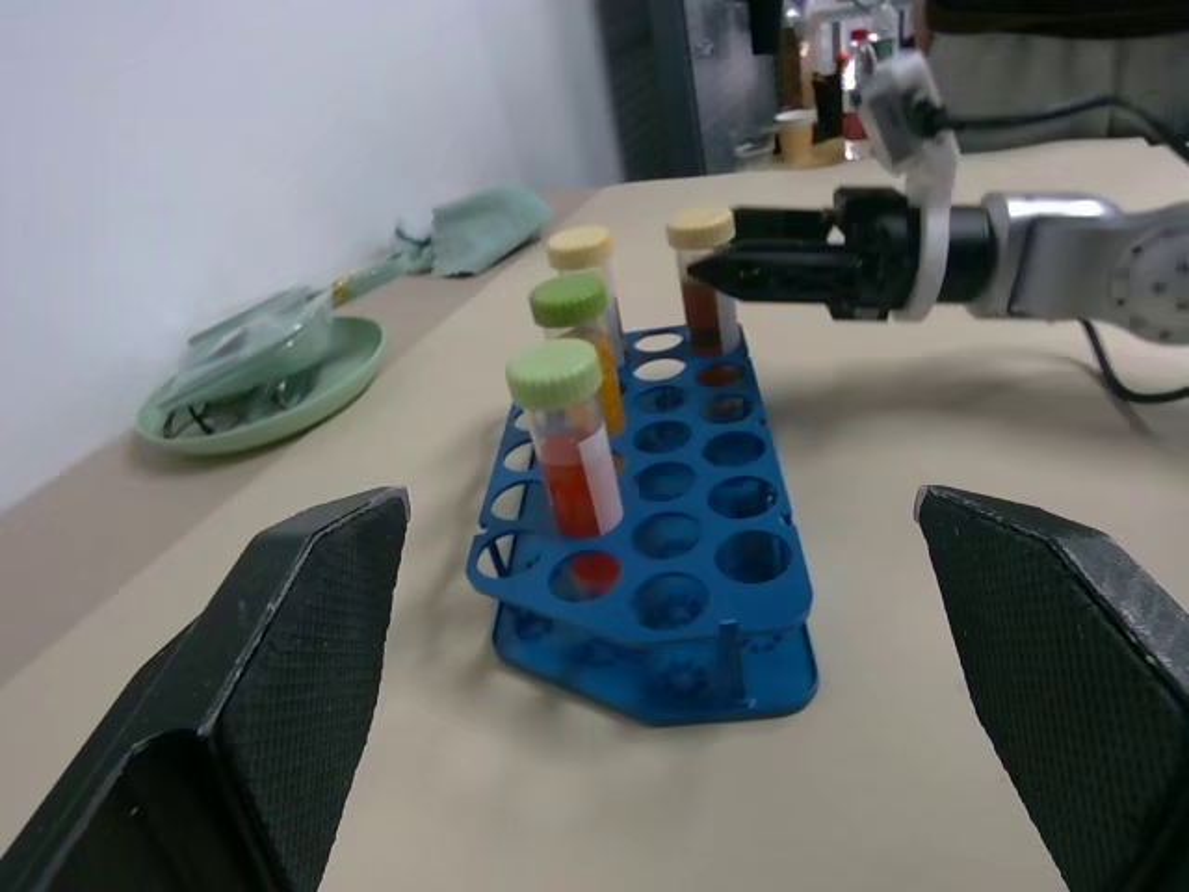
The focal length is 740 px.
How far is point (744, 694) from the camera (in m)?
0.257
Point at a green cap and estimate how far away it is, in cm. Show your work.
Position in the image: (550, 376)
Opposite edges: (510, 386), (598, 364)
Size in pixels = √((598 - 510)² + (386 - 364)²) = 91 px
Physical size ≈ 3.2 cm
Distance = focal length · physical size / size in pixels = 740 · 3.2 / 91 = 26.0 cm
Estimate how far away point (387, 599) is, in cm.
9.3
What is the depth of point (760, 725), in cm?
25.6
